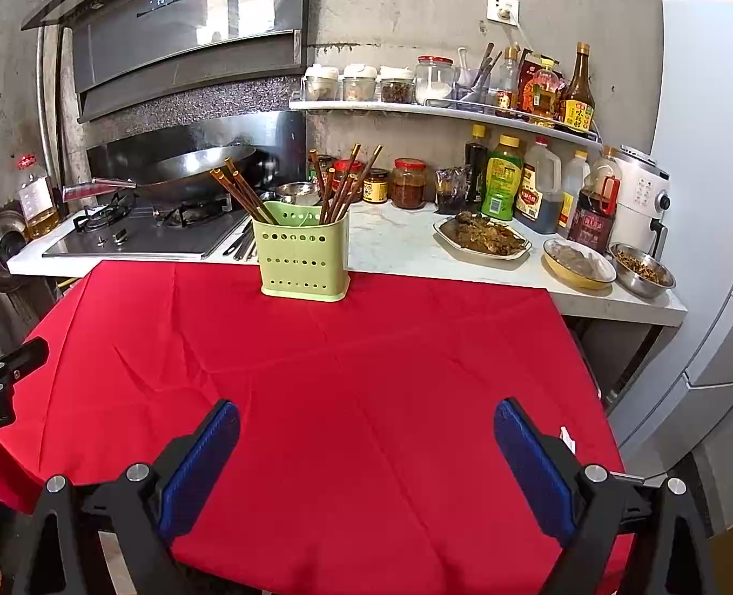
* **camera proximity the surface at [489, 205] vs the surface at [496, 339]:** surface at [496, 339]
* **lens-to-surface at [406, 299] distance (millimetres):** 538
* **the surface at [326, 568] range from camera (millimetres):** 215
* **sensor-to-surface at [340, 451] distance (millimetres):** 318
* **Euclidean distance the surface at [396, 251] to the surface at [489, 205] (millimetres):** 379
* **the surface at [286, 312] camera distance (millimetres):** 501
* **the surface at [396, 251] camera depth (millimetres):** 680
